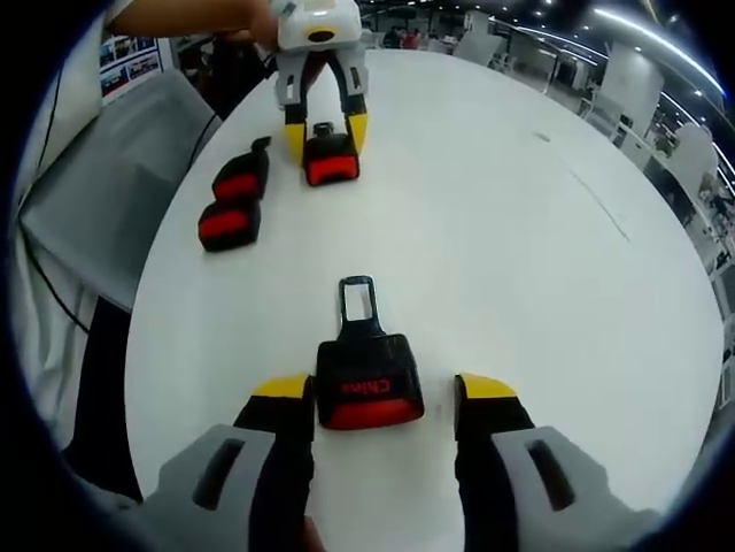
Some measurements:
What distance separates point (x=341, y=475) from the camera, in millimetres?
101 mm
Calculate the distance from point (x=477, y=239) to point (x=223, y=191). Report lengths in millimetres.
237 mm
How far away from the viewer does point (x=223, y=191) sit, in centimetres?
18.8 cm
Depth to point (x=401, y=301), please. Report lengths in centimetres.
16.3 cm
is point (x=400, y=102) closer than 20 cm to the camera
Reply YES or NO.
NO
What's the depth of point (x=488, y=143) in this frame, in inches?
12.4 in
